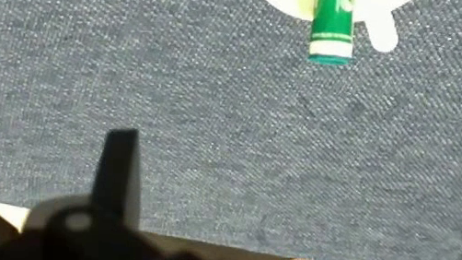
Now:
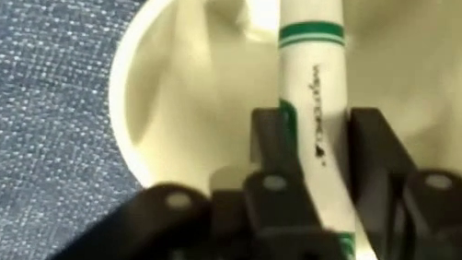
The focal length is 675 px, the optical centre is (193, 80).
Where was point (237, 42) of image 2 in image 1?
out of view
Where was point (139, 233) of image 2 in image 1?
on the gripper
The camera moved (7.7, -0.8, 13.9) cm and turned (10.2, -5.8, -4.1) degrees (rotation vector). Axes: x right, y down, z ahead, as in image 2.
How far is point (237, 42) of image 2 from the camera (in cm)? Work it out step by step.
In image 1: out of view, so can't triangulate
Depth by eye ≈ 21.2 cm
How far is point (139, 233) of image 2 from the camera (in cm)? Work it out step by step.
In image 1: it moves with the camera, so can't triangulate
Depth by eye ≈ 11.0 cm
